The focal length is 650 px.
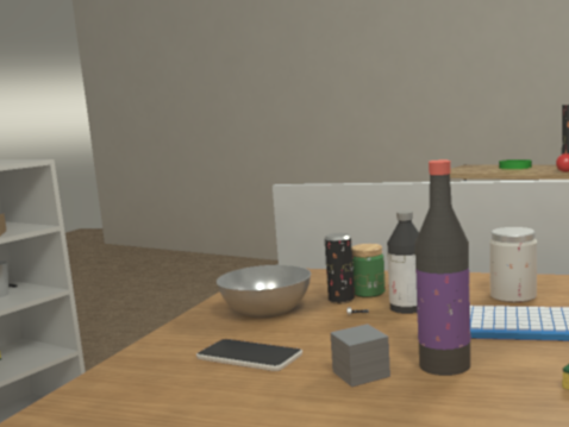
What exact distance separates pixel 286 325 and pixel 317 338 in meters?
0.096

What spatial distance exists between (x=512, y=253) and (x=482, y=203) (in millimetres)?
368

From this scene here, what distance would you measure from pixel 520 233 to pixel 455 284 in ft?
1.181

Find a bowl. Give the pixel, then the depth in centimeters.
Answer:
(264, 299), 116.5 centimeters

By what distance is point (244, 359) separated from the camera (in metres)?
1.004

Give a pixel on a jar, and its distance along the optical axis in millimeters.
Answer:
(513, 264), 1158 millimeters

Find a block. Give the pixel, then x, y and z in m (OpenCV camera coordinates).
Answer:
(360, 355), at (0.105, 0.196, 0.884)

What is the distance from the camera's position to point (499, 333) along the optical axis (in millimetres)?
1004

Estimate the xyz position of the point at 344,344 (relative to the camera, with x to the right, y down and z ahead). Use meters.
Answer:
(0.084, 0.182, 0.890)

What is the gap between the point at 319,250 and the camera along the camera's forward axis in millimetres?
1693

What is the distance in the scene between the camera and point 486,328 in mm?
1019

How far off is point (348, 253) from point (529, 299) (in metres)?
0.353

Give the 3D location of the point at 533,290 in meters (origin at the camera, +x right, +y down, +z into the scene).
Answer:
(0.469, 0.146, 1.174)

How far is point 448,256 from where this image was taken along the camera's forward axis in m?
0.864

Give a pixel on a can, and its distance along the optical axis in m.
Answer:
(339, 268), 1.247 m

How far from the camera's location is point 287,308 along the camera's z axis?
3.945 ft

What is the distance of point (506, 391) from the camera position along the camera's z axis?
32.49 inches

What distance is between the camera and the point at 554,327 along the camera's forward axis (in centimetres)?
99.7
